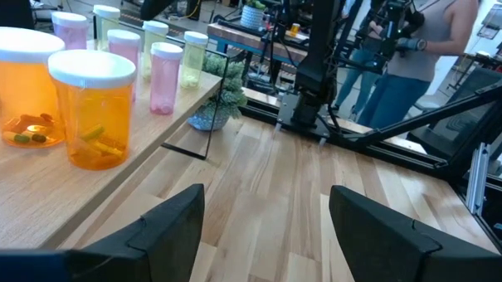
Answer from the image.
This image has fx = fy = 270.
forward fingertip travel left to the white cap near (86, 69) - 57 millimeters
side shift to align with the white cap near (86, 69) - 100 millimeters left
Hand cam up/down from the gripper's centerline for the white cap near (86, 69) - up
